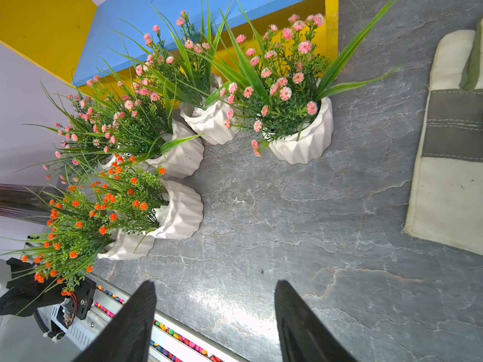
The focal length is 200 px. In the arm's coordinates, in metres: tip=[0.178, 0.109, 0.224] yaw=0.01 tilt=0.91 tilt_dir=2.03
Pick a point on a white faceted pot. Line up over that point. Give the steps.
White faceted pot: pixel (180, 217)
Where the gripper would land: (291, 267)
Offset right in the picture ≈ -0.143 m
Offset up in the picture ≈ 0.063 m
Picture right, in the arm's axes = (cos(yaw), sin(yaw)) = (cos(0.01), sin(0.01)) = (1.000, 0.010)
Picture up, in the arm's axes = (-sin(yaw), cos(yaw)) = (-0.010, 1.000)
Move = offset right * picture right + offset up * picture up = -0.143 * (1.000, 0.010) + 0.063 * (-0.010, 1.000) = (-0.144, 0.062) m
Goal = tip + move = (0.178, 0.109) + (-0.144, 0.062) = (0.034, 0.171) m
Length of the move = sqrt((-0.144)^2 + 0.062^2) = 0.157 m
Lined up before moving (within 0.02 m)? 0.157 >= 0.02, so no
